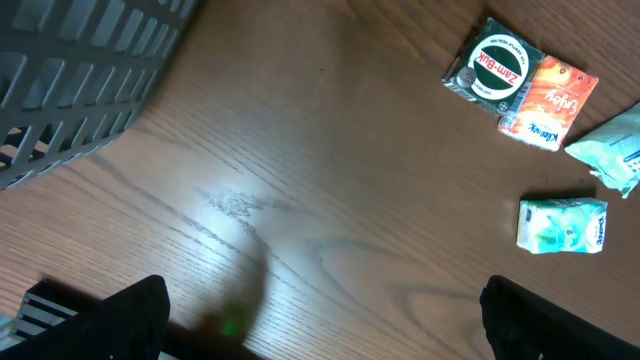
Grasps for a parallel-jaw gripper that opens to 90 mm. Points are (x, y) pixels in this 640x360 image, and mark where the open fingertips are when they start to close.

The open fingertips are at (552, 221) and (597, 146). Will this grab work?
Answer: No

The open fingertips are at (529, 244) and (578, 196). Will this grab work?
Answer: No

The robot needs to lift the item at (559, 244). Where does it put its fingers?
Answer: [[534, 256], [576, 184]]

